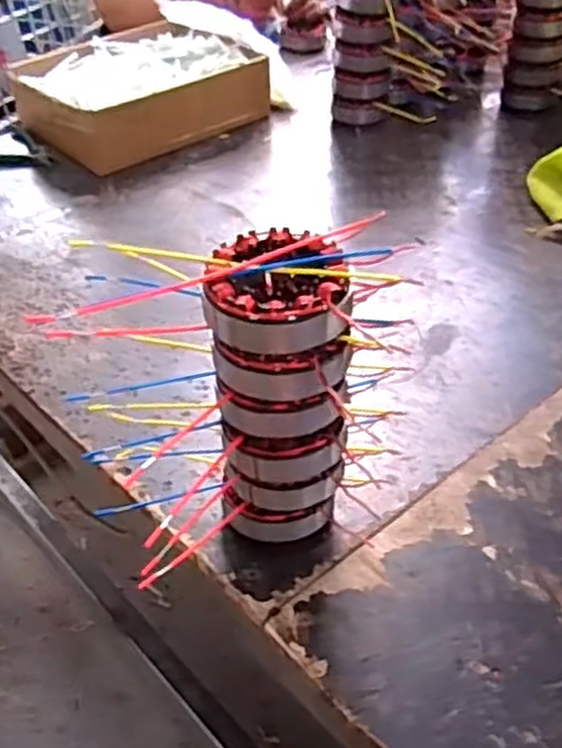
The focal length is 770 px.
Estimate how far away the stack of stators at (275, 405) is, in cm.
52.1
